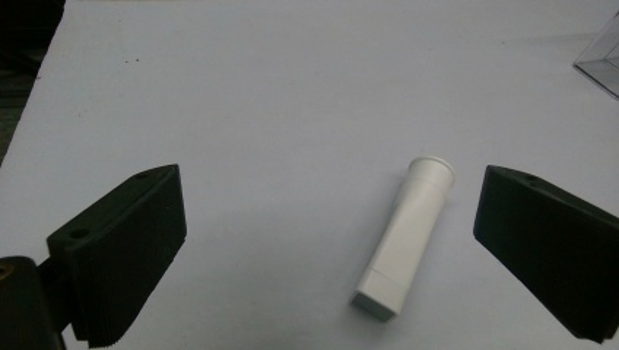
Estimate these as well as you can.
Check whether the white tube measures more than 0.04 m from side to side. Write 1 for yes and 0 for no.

0

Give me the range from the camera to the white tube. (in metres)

0.152 m

